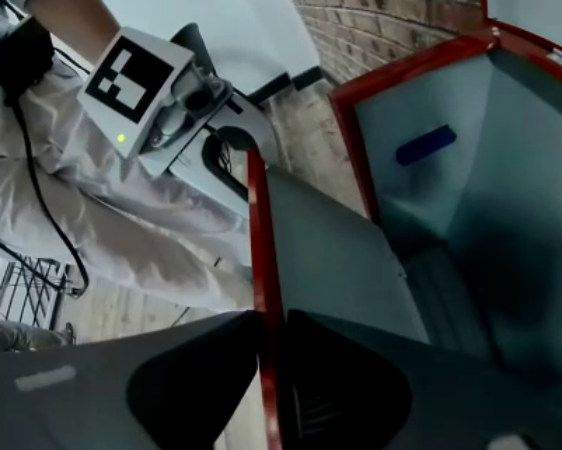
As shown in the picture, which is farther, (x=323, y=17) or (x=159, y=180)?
(x=323, y=17)

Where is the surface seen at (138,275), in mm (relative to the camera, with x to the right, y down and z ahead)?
(-262, 96, 342)

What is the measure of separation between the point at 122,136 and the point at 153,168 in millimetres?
41

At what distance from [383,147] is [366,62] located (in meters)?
0.513

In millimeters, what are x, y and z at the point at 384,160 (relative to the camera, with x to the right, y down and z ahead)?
(111, -68, 206)

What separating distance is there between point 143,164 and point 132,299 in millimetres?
1235

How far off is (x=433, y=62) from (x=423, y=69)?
11 mm

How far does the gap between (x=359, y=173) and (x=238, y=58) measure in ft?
4.327

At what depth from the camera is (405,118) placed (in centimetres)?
17.1

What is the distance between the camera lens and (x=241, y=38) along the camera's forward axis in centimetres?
93.8

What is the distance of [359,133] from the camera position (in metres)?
0.161

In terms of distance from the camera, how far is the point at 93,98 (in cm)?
10.7

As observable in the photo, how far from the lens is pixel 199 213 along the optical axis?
434mm

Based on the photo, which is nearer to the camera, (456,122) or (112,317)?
(456,122)

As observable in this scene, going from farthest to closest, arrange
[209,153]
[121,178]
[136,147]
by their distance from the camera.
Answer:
[121,178], [209,153], [136,147]

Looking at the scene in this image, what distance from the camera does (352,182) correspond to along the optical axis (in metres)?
0.709

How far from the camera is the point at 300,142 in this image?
0.936 metres

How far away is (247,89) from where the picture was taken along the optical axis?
1.238 m

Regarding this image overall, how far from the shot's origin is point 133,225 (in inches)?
13.56

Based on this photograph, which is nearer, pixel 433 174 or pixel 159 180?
pixel 433 174

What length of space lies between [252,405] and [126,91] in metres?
0.890

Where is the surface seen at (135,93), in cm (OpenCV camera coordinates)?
(-10.6, -9.4, 11.7)

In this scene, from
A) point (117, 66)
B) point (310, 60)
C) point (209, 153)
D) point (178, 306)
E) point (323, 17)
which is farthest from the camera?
point (310, 60)
